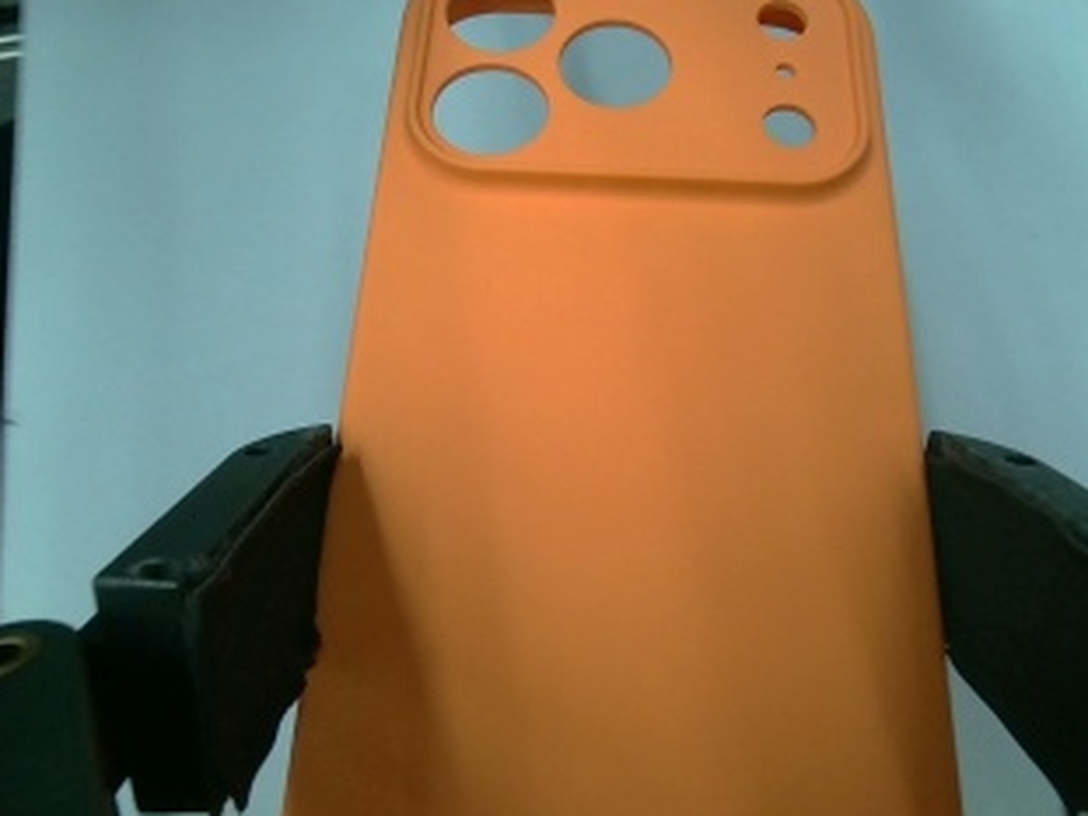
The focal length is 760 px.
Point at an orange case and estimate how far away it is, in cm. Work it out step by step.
Pixel: (634, 614)
Edges: (344, 413), (914, 413)
Apparent size = 914 - 344 = 570 px
Actual size ~ 6.5 cm
Distance = focal length * actual size / apparent size = 760 * 6.5 / 570 = 8.7 cm
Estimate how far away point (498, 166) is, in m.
0.094
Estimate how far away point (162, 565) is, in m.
0.061
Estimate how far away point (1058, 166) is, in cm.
19.7
